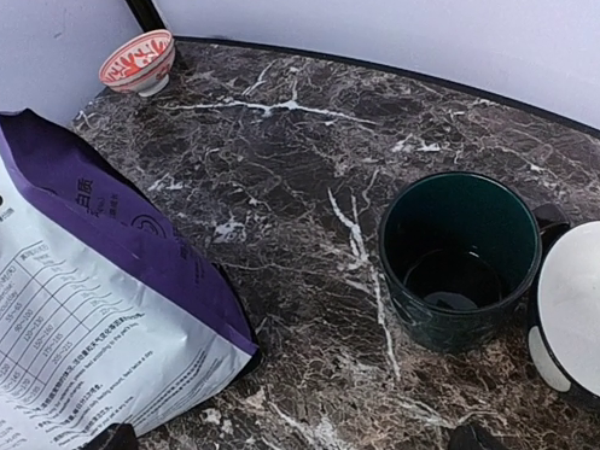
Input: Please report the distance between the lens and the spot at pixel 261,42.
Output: 556 mm
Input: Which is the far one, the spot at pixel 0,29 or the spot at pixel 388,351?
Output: The spot at pixel 0,29
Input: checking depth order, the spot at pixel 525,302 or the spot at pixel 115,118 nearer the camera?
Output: The spot at pixel 525,302
